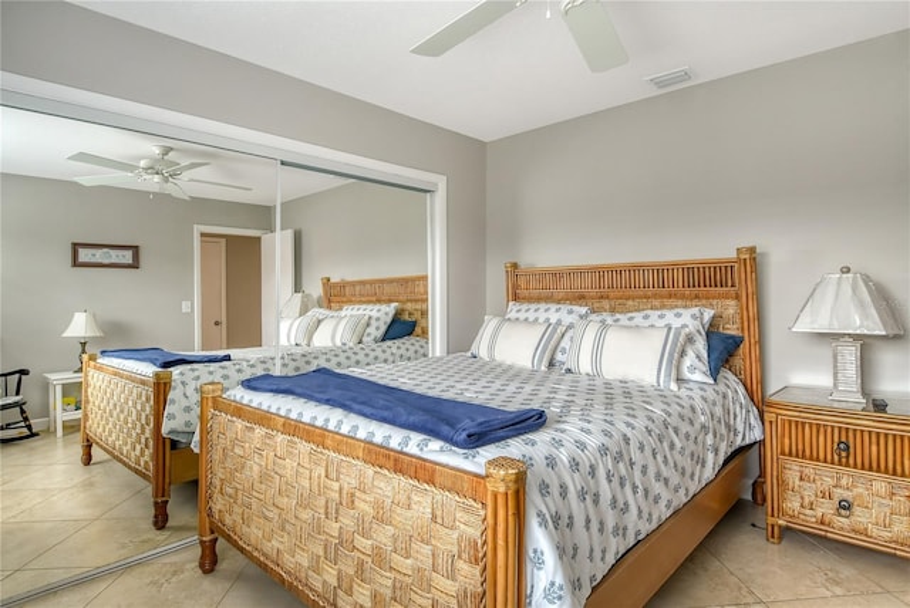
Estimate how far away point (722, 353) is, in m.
2.670
